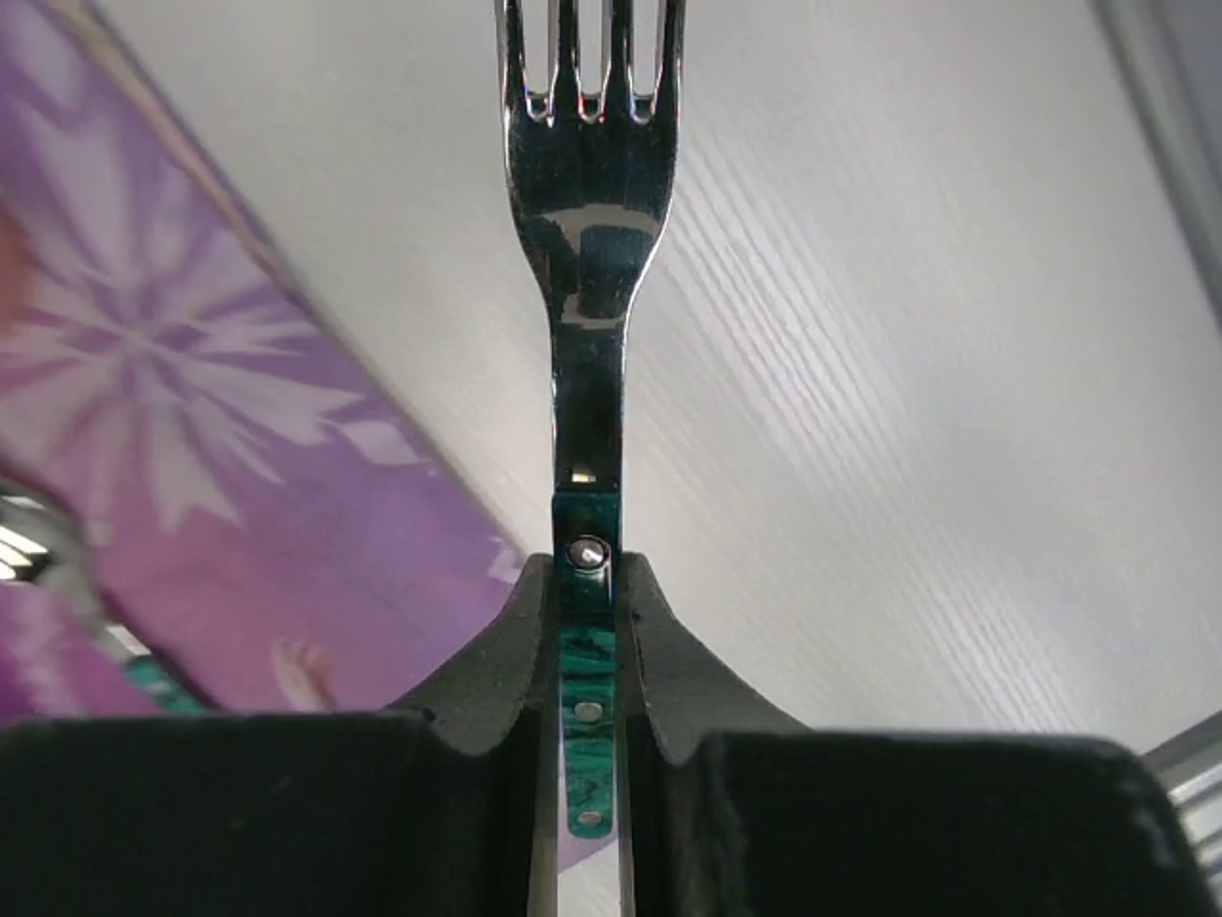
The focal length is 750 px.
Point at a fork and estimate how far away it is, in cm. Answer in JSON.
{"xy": [587, 153], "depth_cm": 10.8}
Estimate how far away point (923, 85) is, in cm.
23.7
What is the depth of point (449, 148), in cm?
23.1
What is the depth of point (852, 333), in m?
0.263
